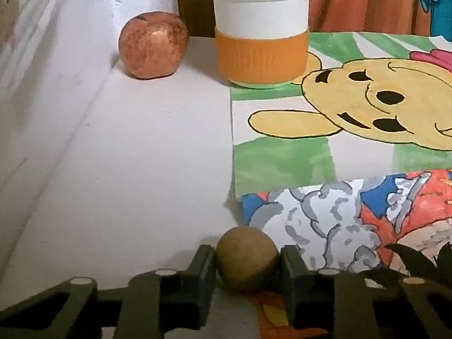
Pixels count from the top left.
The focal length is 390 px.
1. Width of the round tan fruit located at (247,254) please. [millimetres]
The round tan fruit located at (247,254) has a width of 25mm.
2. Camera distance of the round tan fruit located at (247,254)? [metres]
The round tan fruit located at (247,254) is at a depth of 0.151m.
